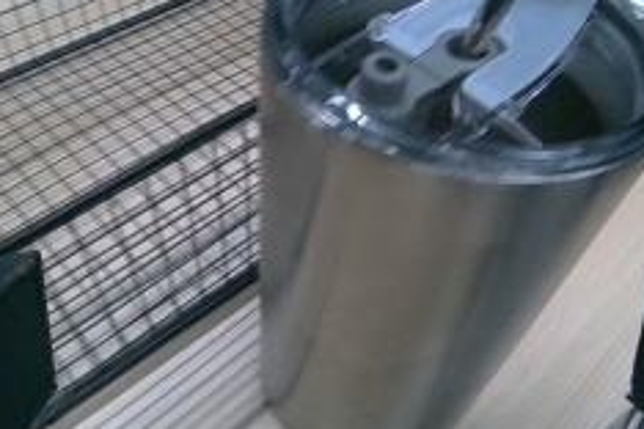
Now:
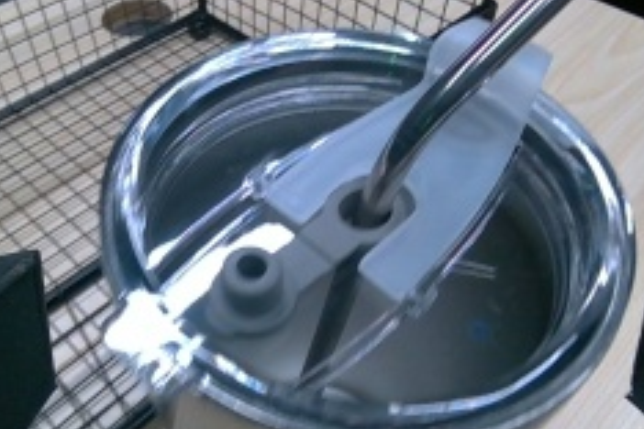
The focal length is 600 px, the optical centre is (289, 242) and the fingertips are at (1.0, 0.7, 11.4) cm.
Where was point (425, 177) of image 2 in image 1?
[514, 28]
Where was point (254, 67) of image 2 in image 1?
out of view
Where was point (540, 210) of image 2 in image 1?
[608, 67]
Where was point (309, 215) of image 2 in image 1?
[421, 51]
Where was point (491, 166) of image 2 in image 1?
[570, 23]
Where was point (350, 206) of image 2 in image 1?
[453, 47]
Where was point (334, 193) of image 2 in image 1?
[441, 36]
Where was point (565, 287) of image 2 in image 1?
[628, 119]
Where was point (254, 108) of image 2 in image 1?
out of view
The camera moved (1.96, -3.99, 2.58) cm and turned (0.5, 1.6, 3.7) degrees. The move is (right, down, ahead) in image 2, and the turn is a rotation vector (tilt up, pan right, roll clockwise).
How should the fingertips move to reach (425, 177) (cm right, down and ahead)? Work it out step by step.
Same point in image 1: (514, 28)
Lens distortion: small
Corrected for the turn = (514, 28) rotated by (-0.5, -1.6, -3.7) degrees = (481, 23)
Disparity in y = 23 − 177 = -154 px
Pixels from centre = 23 − 242 = -219 px
Depth = (focal length × move down − pixels from centre × move ahead) / disparity = (600 × (-3.99) − (-219) × 2.58) / (-154) = (-2394 − (-565.02)) / (-154) = -1828.98 / (-154) = 11.9 cm
Right of the camera = (x − centre x) × depth / focal length = (425 − 289) × 11.9 / 600 = 2.7 cm
Down from the camera = (y − centre y) × depth / focal length = (177 − 242) × 11.9 / 600 = -1.3 cm
From the fingertips = (right, down, depth) − fingertips = (2.7, -1.3, 11.9) − (1.0, 0.7, 11.4) = (1.7, -2.0, 0.5) cm
If I closed now, would that point be between the fingertips? no
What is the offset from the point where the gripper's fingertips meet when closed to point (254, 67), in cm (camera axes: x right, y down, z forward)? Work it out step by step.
Same point in image 1: out of view, so can't triangulate
Depth ≈ 12.6 cm
Right of the camera = (x − centre x) × depth / focal length = (254 − 289) × 12.6 / 600 = -0.7 cm
Down from the camera = (y − centre y) × depth / focal length = (67 − 242) × 12.6 / 600 = -3.7 cm
From the fingertips = (right, down, depth) − fingertips = (-0.7, -3.7, 12.6) − (1.0, 0.7, 11.4) = (-1.7, -4.4, 1.2) cm
If I closed now, would that point be between the fingertips? no
